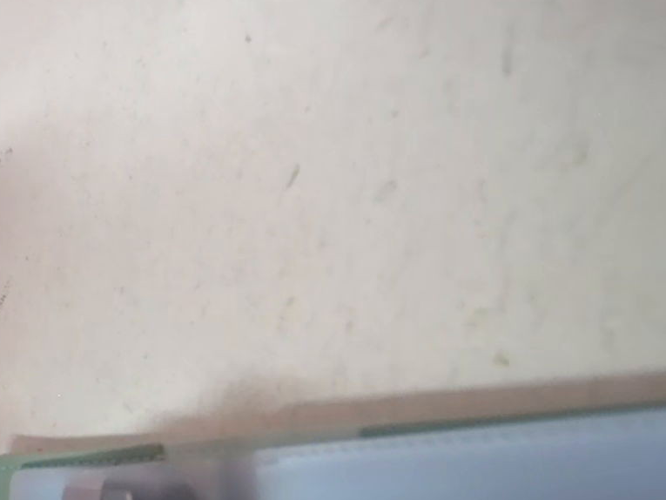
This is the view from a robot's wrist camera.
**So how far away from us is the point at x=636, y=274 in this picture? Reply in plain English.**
0.088 m.

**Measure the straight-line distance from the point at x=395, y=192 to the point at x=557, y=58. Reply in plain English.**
They're about 0.024 m apart.

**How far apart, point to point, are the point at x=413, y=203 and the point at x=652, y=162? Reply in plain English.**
0.027 m

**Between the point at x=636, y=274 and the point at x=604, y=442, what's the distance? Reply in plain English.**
Straight line: 0.019 m.

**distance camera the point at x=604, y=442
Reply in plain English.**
Close to 0.083 m.

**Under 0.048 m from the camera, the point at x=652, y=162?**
Nope

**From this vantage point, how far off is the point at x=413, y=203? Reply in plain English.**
Somewhere near 0.102 m.

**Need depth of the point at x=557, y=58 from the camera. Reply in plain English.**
0.099 m from the camera.

